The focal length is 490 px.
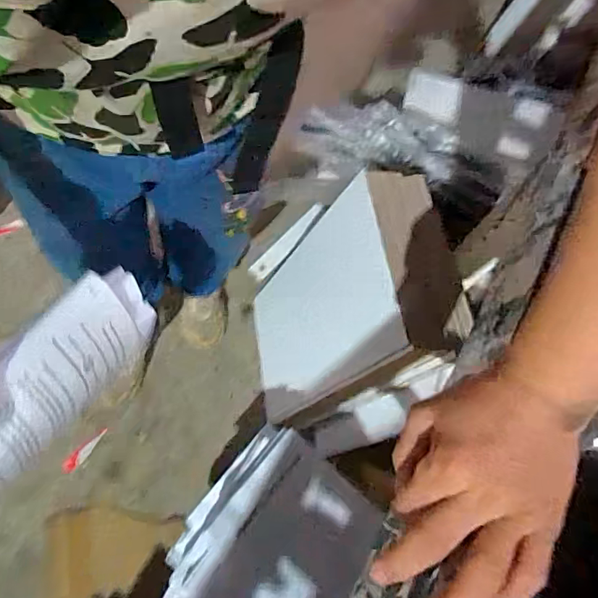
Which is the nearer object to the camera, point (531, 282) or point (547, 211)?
point (531, 282)

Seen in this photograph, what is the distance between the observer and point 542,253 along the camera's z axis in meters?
0.427

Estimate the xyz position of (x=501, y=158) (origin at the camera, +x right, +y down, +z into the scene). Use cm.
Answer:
(46.1, -33.9, 126.7)

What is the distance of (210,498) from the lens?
0.833 meters

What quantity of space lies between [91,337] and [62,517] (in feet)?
2.162

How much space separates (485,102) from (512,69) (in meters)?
0.123

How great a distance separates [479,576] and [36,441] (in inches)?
14.68

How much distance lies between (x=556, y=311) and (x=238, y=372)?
0.921m

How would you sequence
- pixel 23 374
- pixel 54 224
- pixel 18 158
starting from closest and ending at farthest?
pixel 23 374 < pixel 18 158 < pixel 54 224

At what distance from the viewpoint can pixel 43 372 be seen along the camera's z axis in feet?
1.424

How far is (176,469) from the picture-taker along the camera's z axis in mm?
1033

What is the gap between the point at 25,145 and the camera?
504mm

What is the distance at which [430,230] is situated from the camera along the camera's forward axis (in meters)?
0.791

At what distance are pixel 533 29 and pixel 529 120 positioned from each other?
1.754ft

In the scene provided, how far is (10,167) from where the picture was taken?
20.09 inches

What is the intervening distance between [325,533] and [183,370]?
501mm

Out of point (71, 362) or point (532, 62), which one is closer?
point (71, 362)

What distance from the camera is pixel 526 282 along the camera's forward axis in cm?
42.2

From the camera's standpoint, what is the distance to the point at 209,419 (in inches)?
43.30

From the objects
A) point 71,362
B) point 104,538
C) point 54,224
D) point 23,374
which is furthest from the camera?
point 104,538

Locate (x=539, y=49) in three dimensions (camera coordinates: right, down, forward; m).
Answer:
(0.732, -0.799, 1.698)

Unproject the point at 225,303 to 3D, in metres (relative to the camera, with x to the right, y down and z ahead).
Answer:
(-0.192, 0.009, 1.197)

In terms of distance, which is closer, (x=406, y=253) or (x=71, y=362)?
(x=71, y=362)
